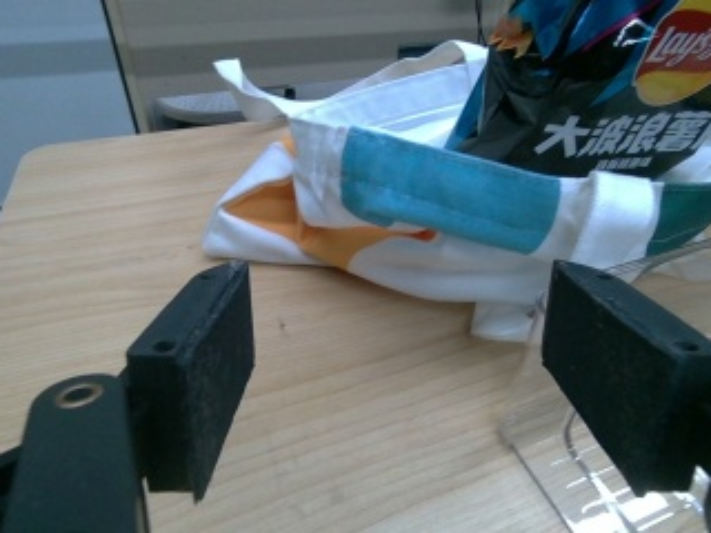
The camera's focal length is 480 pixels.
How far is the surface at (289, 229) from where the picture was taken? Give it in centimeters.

Approx. 30.3 centimeters.

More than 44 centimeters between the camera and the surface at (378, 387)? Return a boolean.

False

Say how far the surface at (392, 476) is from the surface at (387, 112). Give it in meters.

Approx. 0.269 meters.

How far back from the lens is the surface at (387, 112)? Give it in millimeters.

Approx. 373 millimeters.

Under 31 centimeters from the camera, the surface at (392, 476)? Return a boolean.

True

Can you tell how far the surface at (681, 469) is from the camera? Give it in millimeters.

Approx. 72 millimeters.

